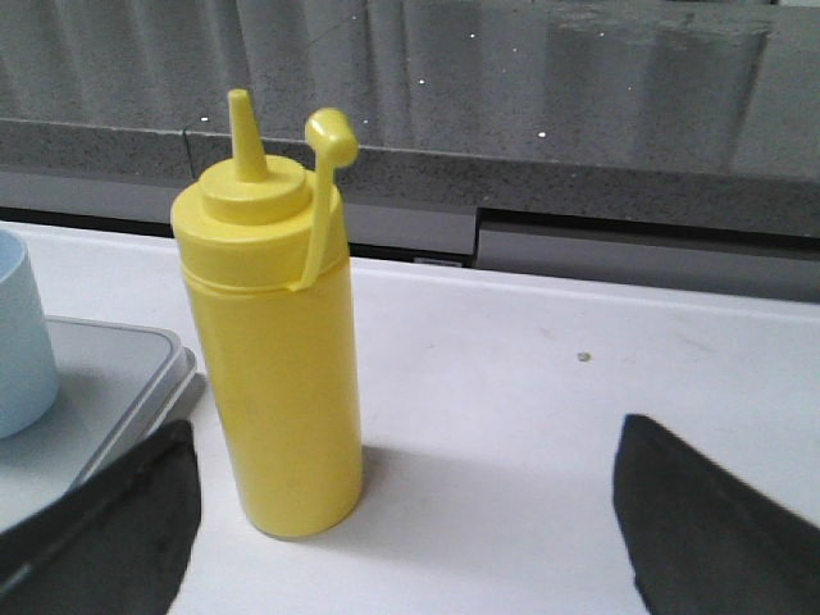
When the wrist drifts right in the image from above the bottle at (260, 233), is it going toward or away from the cup? Answer: Away from.
If the bottle at (260, 233) is towed to the left on screen, is it being pulled toward the cup? Answer: Yes.
